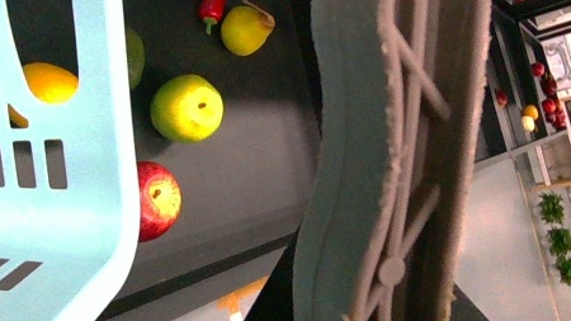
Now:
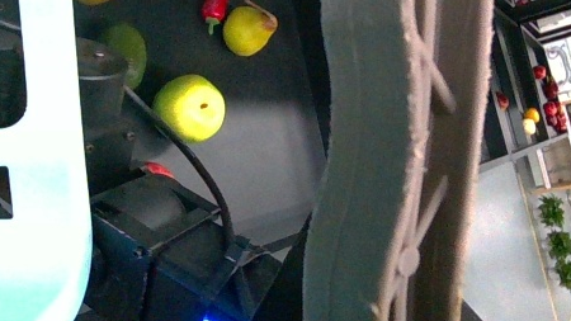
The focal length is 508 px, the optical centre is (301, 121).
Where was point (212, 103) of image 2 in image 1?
[210, 102]
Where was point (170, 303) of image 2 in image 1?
moved
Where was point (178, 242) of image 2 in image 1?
moved
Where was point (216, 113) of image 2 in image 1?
[214, 112]
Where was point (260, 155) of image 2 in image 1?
[259, 154]
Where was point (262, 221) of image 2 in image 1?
[261, 220]
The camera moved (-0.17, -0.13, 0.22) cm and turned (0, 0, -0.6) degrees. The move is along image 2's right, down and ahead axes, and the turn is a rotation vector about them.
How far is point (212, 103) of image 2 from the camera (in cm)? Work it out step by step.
In image 1: (210, 102)
Lens distortion: small
With the camera's turn undone = (210, 102) rotated by (0, 0, 0.6) degrees = (210, 101)
Shift in x = 210 - 212 = -2 px, too small to triangulate
Depth ≈ 59.9 cm
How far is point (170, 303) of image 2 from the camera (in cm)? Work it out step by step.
In image 1: it moved, so can't triangulate
Depth ≈ 24.8 cm
